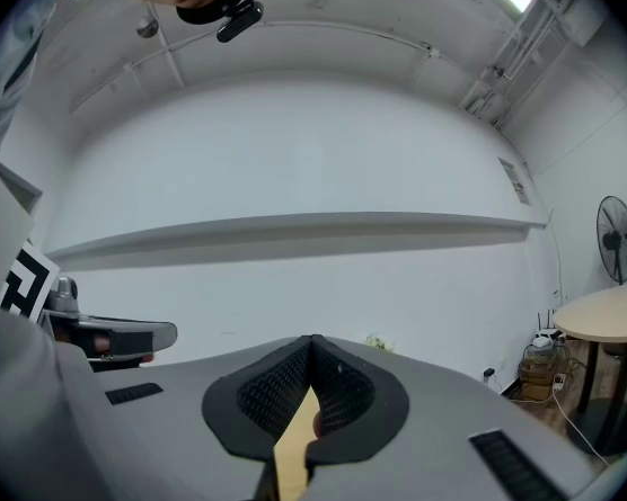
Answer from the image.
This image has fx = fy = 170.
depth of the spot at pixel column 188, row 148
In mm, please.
675 mm.
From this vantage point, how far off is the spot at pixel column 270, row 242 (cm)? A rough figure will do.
80 cm.
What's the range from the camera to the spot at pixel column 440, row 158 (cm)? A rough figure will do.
89 cm.
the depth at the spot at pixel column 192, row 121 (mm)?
716 mm.
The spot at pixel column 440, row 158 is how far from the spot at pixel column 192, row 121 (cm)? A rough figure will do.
154 cm.
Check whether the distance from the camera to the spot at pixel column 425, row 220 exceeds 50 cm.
Yep.
